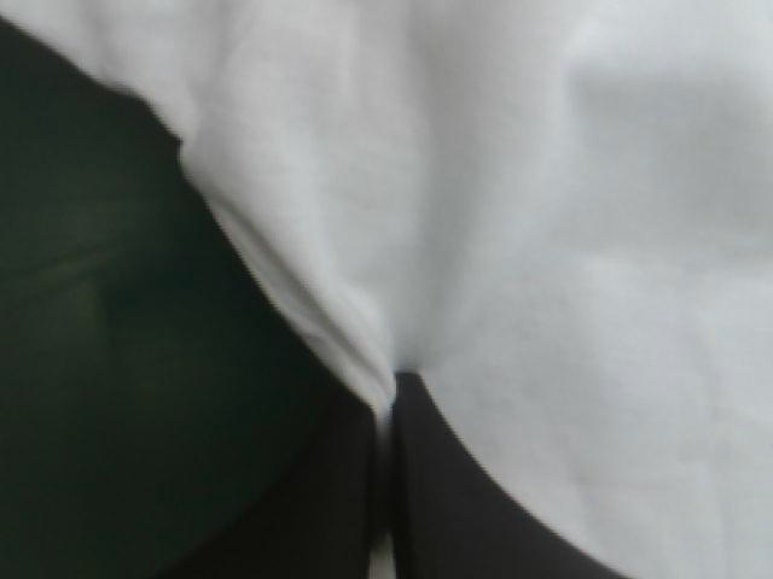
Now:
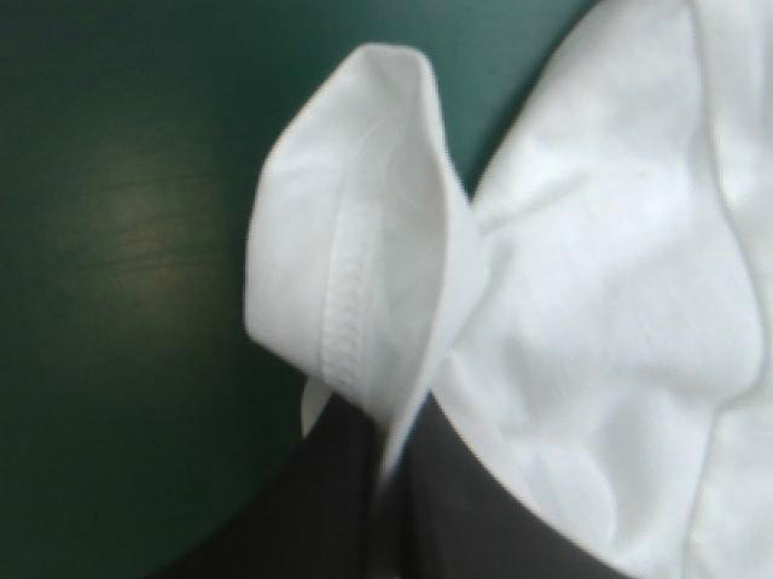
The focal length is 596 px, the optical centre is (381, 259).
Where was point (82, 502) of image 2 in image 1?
out of view
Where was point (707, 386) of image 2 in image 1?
out of view
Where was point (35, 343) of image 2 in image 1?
out of view
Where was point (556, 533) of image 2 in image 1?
on the gripper
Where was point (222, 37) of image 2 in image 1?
out of view
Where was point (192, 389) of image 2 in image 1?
out of view
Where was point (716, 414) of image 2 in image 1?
out of view
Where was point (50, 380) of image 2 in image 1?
out of view
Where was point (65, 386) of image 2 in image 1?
out of view
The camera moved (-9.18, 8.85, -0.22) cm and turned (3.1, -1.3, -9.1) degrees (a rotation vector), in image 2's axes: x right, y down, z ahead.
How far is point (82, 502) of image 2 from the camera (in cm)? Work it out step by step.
In image 1: out of view, so can't triangulate
Estimated depth ≈ 16.6 cm
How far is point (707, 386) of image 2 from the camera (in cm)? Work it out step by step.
In image 1: out of view, so can't triangulate
Estimated depth ≈ 14.9 cm
